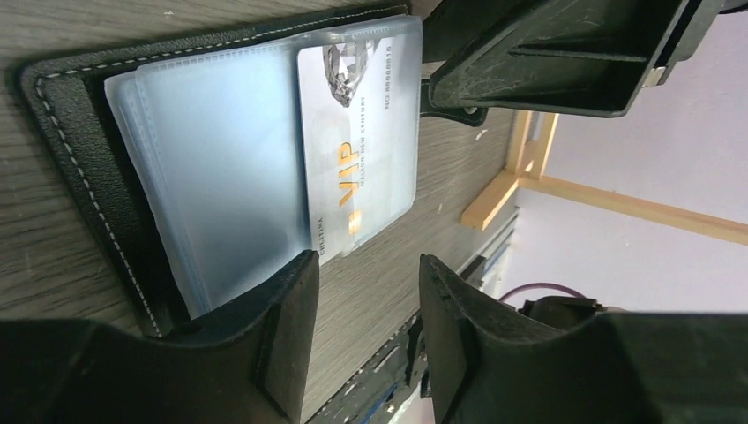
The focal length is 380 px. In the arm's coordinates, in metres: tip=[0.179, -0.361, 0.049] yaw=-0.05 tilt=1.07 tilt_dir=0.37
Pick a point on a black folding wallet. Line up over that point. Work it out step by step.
Black folding wallet: at (61, 83)
Going straight down, the gripper lands at: (324, 245)
Gap right in the image ≈ -0.067 m
Gap up in the image ≈ 0.074 m
Image right, in the arm's axes = (cos(yaw), sin(yaw)) = (cos(-0.05), sin(-0.05)) = (0.999, -0.050)
Image up, in the arm's axes = (-sin(yaw), cos(yaw)) = (0.050, 0.999)
Move = gap right * image right + gap up * image up = -0.067 * (0.999, -0.050) + 0.074 * (0.050, 0.999) = (-0.063, 0.077) m
New position = tip + move = (0.179, -0.361) + (-0.063, 0.077) = (0.116, -0.284) m
Length of the move = sqrt((-0.063)^2 + 0.077^2) = 0.099 m
Lined up before the move (within 0.02 m)? 0.099 >= 0.02, so no
